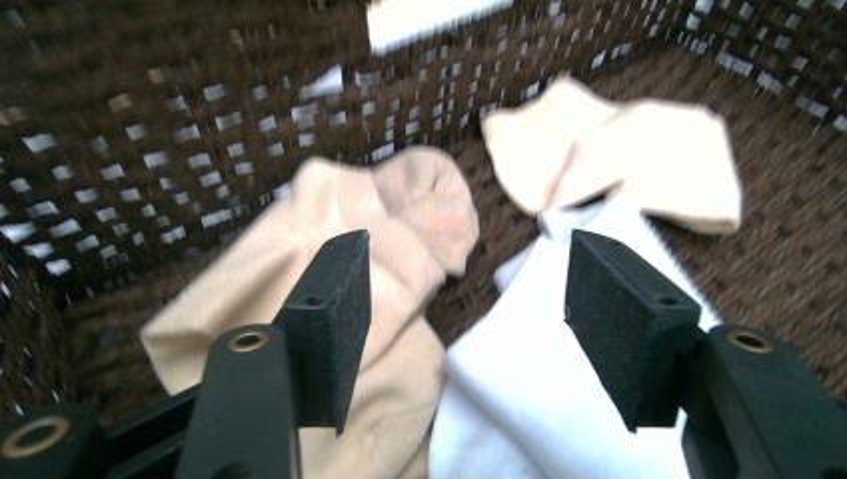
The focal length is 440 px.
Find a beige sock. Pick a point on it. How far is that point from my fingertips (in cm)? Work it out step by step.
Where the fingertips would meet: at (460, 268), depth ~ 11.4 cm
Beige sock: at (578, 148), depth ~ 21.5 cm
Ahead = object depth - fingertip depth = 21.5 - 11.4 = 10.1 cm
Right of the fingertips ~ 6.7 cm
Down from the fingertips ~ -5.3 cm
Total distance = sqrt(ahead**2 + right**2 + down**2) = sqrt(10.1**2 + 6.7**2 + (-5.3)**2) = 13.2 cm
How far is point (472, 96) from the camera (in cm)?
21.6
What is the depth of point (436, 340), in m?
0.148
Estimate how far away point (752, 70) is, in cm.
25.6
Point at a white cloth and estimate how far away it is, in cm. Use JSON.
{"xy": [528, 418], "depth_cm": 12.4}
